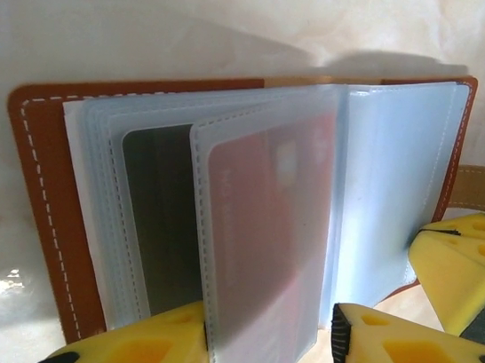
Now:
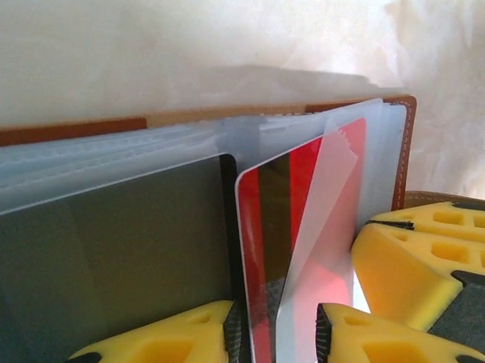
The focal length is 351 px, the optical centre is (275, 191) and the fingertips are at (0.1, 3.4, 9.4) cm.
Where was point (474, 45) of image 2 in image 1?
out of view
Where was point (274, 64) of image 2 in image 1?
[324, 30]
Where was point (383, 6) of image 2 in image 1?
out of view
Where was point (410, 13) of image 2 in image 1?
out of view
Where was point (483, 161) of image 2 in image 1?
out of view
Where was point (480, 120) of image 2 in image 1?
out of view
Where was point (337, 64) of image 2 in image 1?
[381, 33]
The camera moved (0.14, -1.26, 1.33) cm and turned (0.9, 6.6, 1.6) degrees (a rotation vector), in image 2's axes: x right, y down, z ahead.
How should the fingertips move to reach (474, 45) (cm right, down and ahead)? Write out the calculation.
Match in image 1: out of view, so can't triangulate
Depth by eye ≈ 15.3 cm
Right of the camera = (x - centre x) × depth / focal length = (474 - 275) × 15.3 / 351 = 8.7 cm
Down from the camera = (y - centre y) × depth / focal length = (45 - 191) × 15.3 / 351 = -6.4 cm
Offset = (right, down, depth) - fingertips = (8.7, -6.4, 15.3) - (0.1, 3.4, 9.4) = (8.6, -9.8, 5.9) cm
Between the fingers? no
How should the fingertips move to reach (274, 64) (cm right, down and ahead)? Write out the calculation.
Match in image 1: (324, 30)
Lens distortion: small
With the camera's turn undone = (324, 30) rotated by (-0.9, -6.6, -1.6) degrees = (279, 37)
Shift in y = 37 - 64 = -27 px
Pixels from centre = 37 - 191 = -154 px
Depth = (focal length × move down - pixels from centre × move ahead) / shift = (351 × (-1.26) - (-154) × 1.33) / (-27) = (-442.26 - (-204.82)) / (-27) = -237.44 / (-27) = 8.8 cm
Right of the camera = (x - centre x) × depth / focal length = (274 - 275) × 8.8 / 351 = 0.0 cm
Down from the camera = (y - centre y) × depth / focal length = (64 - 191) × 8.8 / 351 = -3.2 cm
Offset = (right, down, depth) - fingertips = (0.0, -3.2, 8.8) - (0.1, 3.4, 9.4) = (-0.1, -6.6, -0.6) cm
Between the fingers? no
